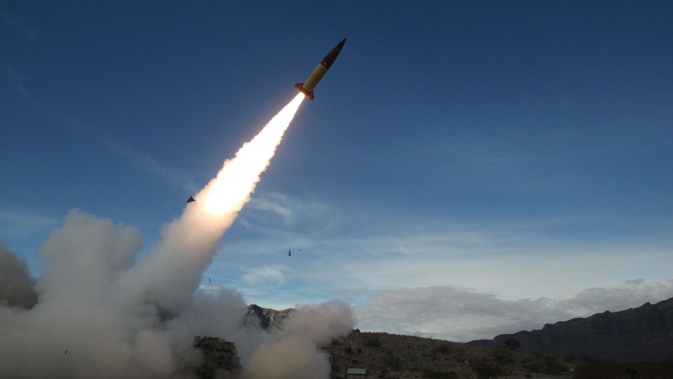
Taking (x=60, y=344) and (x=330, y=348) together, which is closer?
(x=60, y=344)

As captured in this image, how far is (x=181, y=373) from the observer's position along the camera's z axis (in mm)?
23953

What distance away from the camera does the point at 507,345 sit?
4703 cm

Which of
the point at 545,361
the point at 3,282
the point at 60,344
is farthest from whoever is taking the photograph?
the point at 545,361

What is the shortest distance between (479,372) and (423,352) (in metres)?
7.75

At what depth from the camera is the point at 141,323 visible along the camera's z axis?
81.1 ft

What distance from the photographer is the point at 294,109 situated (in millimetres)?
25484

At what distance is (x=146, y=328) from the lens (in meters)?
24.6

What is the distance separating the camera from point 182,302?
1061 inches

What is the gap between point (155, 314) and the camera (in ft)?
84.5

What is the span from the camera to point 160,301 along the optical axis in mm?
26203

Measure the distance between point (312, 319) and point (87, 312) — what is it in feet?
53.7

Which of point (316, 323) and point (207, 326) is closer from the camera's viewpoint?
point (207, 326)

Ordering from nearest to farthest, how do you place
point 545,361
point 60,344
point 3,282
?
point 60,344, point 3,282, point 545,361

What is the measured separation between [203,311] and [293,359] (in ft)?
22.2

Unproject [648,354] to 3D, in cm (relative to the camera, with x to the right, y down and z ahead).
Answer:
(4985, 2631, 7188)

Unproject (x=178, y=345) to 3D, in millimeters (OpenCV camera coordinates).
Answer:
(-8479, 8383, 24156)

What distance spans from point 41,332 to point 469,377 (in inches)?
948

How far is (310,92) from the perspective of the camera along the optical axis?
962 inches

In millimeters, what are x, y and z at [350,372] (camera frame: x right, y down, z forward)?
(886, 11840, 29094)

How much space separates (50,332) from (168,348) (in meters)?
6.26

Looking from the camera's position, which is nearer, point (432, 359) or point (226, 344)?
point (226, 344)

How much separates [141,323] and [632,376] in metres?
25.1
